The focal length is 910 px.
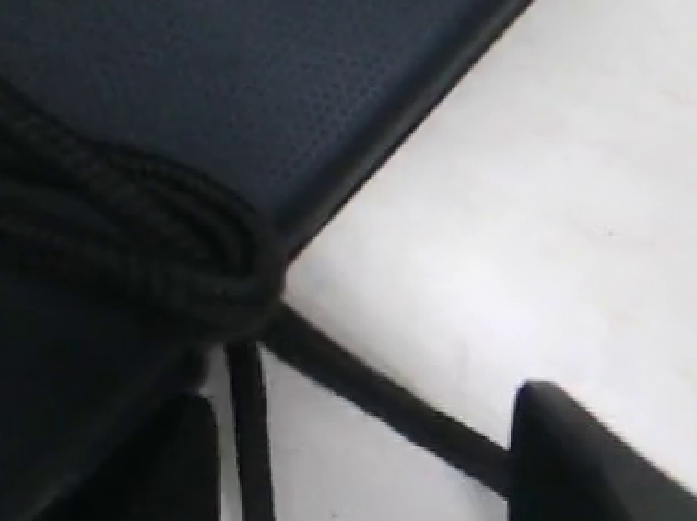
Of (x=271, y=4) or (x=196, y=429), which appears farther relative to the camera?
(x=271, y=4)

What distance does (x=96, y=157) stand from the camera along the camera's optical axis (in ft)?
0.398

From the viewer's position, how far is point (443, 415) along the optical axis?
206mm

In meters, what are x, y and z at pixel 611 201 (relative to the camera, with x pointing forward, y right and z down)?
(0.212, 0.061, -0.014)

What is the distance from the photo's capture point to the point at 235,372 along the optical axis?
0.197 metres

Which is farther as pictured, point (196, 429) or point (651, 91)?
point (651, 91)

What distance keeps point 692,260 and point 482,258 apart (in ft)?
0.166

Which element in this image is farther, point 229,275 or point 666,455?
point 666,455

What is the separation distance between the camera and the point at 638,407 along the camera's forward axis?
0.215m

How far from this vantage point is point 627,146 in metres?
0.212

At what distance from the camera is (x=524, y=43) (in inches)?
8.14

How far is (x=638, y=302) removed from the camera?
0.214 metres

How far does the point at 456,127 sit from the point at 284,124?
8.0 cm

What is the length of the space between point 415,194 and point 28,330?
0.326 ft

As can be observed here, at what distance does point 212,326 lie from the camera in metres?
0.128

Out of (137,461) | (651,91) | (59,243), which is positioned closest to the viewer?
(137,461)

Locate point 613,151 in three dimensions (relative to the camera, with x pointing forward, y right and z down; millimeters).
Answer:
(211, 61, -25)

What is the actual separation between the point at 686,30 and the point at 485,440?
0.347 feet

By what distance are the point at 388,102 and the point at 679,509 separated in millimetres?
74

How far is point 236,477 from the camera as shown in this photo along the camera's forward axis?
201 millimetres

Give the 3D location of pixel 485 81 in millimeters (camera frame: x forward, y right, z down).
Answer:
(205, 31, -40)

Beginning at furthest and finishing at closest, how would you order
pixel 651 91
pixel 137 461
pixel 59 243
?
1. pixel 651 91
2. pixel 59 243
3. pixel 137 461
